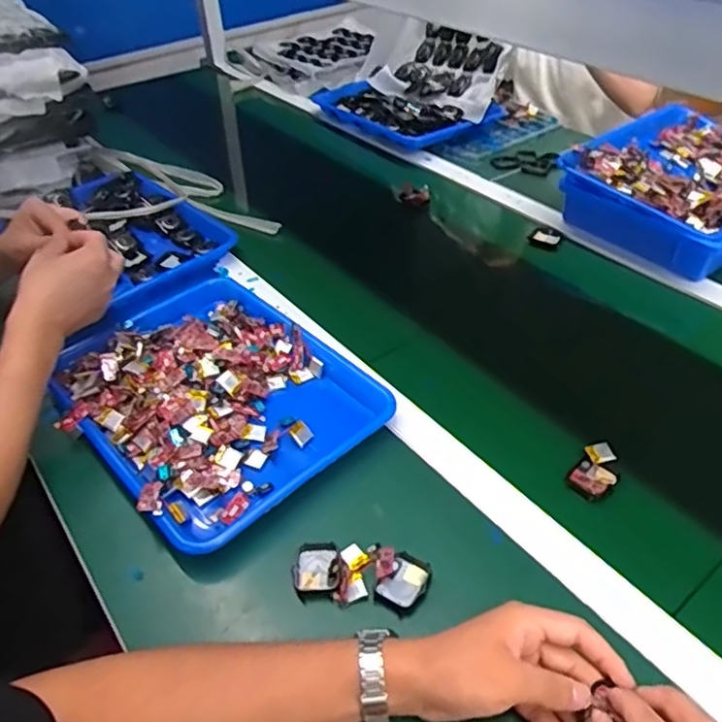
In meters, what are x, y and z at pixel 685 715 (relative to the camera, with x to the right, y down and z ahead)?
(0.178, 0.194, 0.337)

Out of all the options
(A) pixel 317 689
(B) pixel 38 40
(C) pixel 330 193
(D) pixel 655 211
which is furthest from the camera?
(C) pixel 330 193

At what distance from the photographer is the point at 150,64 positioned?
77.65 inches

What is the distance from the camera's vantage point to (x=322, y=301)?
94.7 centimetres

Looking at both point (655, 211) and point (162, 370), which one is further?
point (655, 211)

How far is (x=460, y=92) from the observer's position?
1096mm

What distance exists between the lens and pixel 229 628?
18.73 inches

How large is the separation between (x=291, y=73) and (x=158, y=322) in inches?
32.06

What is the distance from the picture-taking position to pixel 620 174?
811 mm

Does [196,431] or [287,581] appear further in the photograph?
[196,431]

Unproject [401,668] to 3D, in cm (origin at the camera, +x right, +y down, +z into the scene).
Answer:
(2.5, 19.4, 38.9)

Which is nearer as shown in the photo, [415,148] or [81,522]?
[81,522]

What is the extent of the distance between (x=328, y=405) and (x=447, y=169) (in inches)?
22.37

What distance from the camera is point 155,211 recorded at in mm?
883

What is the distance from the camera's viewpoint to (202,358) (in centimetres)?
64.8

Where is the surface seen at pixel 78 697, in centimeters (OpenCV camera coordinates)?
(-17.3, 20.5, 37.6)

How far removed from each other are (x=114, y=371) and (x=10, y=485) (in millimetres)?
138

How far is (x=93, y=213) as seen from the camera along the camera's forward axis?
89.8 centimetres

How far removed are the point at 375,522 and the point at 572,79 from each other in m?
1.064

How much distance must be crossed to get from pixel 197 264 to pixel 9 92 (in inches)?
14.38

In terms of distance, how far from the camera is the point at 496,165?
1.025 metres

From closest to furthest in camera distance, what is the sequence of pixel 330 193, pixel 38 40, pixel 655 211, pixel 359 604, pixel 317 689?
pixel 317 689, pixel 359 604, pixel 655 211, pixel 38 40, pixel 330 193

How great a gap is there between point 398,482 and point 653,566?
0.222 metres
